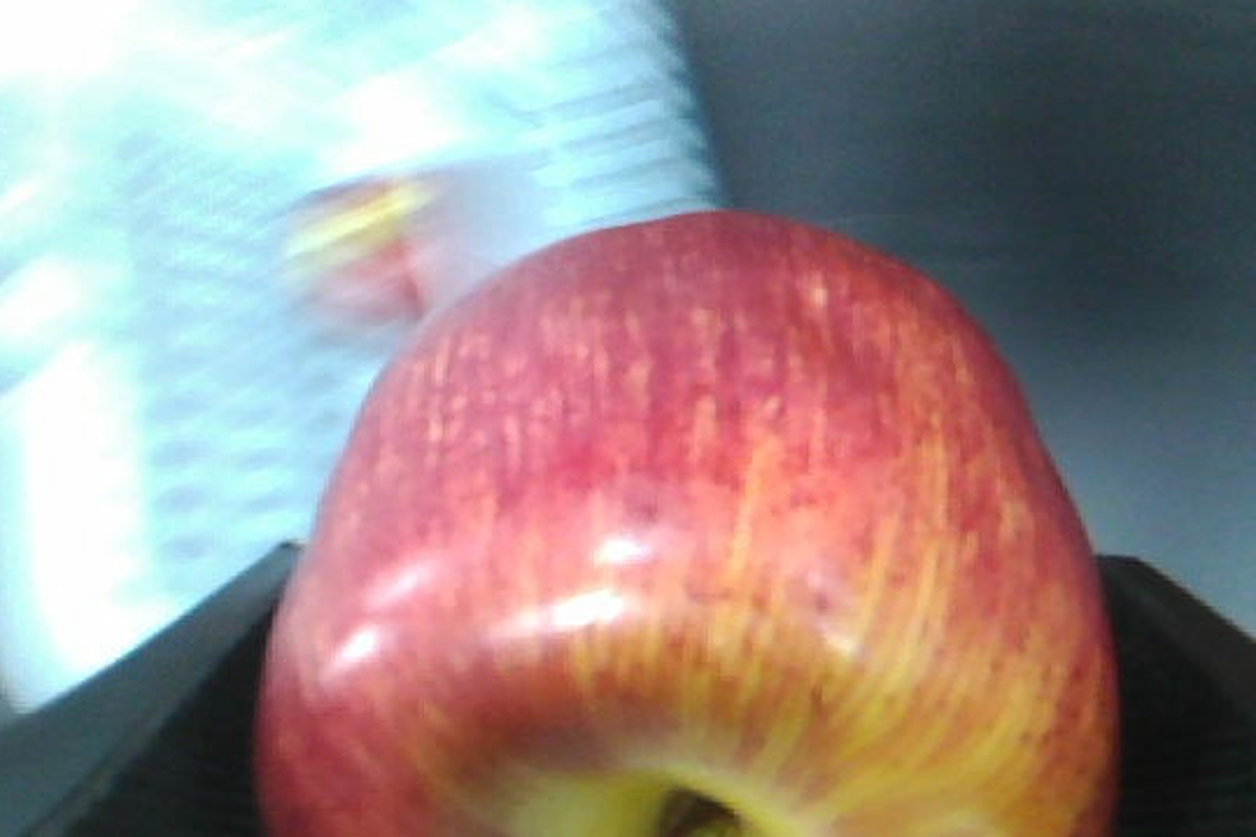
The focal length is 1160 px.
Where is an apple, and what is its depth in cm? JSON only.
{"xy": [693, 628], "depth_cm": 8.4}
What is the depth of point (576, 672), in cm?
8.6
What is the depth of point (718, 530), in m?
0.087
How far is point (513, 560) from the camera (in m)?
0.088
